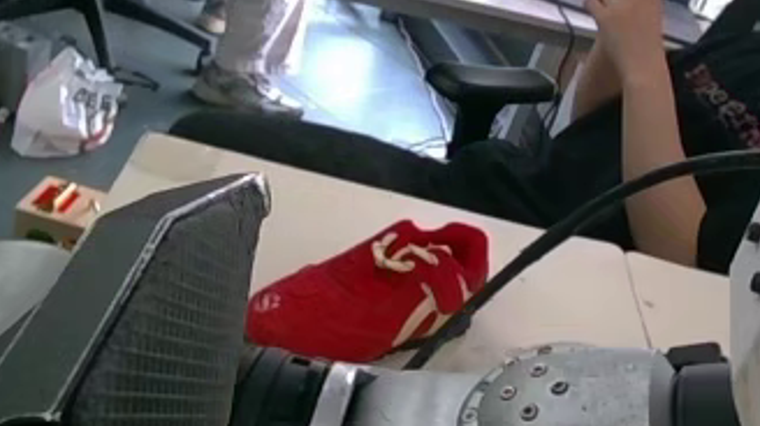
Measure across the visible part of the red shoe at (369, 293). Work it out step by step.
Actual size ≈ 6.7 cm
Edge pixels: (349, 251), (396, 347)
Size in pixels = sqrt((396 - 349)^2 + (347 - 251)^2) = 107 px
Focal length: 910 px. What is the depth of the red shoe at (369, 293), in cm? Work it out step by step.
Distance from the camera = focal length * actual size / size in pixels = 910 * 6.7 / 107 = 57.0 cm
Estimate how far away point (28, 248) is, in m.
0.335
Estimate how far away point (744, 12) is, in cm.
119.0
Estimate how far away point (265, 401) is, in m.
0.272
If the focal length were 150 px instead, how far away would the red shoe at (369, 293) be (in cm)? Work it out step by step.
Distance from the camera = focal length * actual size / size in pixels = 150 * 6.7 / 107 = 9.4 cm
